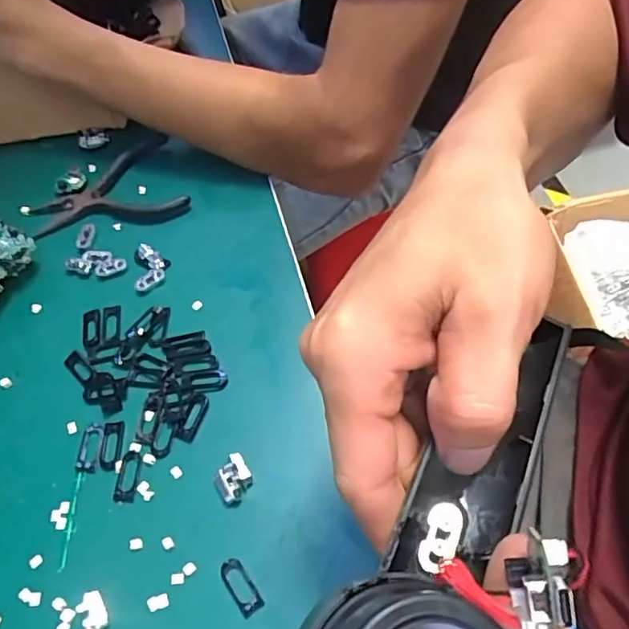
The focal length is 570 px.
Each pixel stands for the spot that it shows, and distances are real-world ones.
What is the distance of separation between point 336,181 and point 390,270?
0.829 ft

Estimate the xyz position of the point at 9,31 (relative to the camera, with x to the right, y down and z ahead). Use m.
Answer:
(-0.209, -0.194, 0.394)

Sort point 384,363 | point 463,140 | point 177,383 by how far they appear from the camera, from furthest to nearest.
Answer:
point 177,383 > point 463,140 > point 384,363

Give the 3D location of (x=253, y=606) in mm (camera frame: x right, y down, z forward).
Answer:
(-30, 146, 282)

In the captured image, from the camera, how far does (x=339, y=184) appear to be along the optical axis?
16.41 inches

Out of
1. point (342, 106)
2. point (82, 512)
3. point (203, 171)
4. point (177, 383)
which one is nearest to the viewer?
point (82, 512)

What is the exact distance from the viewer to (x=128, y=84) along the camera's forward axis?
405mm

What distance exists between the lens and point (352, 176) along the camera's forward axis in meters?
0.410

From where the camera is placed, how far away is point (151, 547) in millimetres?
301

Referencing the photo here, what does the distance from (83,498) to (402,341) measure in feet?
0.777

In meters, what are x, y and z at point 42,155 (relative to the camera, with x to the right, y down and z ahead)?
(-0.222, -0.130, 0.468)

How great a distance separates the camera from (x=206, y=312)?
376mm

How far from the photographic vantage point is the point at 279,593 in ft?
0.936

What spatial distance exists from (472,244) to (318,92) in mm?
259

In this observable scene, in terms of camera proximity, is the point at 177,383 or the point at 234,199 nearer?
the point at 177,383

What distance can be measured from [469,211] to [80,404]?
0.887 feet

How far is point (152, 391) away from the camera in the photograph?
1.143 feet

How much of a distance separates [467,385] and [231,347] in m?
0.217

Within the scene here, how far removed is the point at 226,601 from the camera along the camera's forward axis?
0.285 m

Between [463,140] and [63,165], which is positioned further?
[63,165]

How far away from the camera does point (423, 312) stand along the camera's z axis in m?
0.169

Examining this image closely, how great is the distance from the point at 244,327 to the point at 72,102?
236 mm
